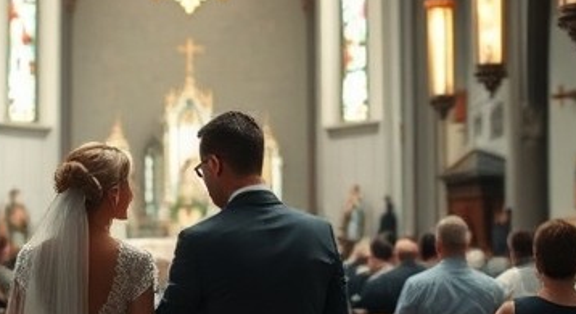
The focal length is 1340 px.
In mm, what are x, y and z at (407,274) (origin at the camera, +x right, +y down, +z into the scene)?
(860, 846, 9756)

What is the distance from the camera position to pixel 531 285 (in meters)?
8.33

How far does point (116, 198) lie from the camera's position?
4243 mm

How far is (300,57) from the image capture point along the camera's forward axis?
2912 centimetres

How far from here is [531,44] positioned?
16.3 metres

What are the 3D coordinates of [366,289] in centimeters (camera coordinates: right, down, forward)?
(57, 97, 996)

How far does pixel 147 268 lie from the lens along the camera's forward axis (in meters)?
4.13

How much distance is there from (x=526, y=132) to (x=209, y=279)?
12.9 metres

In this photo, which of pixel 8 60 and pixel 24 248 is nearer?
pixel 24 248

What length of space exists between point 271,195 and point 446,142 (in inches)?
758

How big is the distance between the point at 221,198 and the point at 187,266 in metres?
0.27

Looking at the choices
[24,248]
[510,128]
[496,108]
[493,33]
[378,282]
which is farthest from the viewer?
[496,108]

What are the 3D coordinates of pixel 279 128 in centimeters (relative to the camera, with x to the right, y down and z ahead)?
(-19, -62, 2894)

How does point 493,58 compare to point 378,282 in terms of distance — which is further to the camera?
point 493,58

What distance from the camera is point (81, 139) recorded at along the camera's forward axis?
94.1 ft

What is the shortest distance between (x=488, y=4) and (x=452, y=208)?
8.89 meters

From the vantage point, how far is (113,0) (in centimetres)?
2892

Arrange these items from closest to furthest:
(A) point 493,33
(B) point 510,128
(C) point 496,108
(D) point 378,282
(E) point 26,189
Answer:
(D) point 378,282, (A) point 493,33, (B) point 510,128, (C) point 496,108, (E) point 26,189

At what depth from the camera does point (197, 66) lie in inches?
1139

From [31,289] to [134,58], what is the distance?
25.0 m

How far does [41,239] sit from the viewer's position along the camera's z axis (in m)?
4.18

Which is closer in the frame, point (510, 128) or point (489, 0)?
point (489, 0)

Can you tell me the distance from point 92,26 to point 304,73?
4694 mm
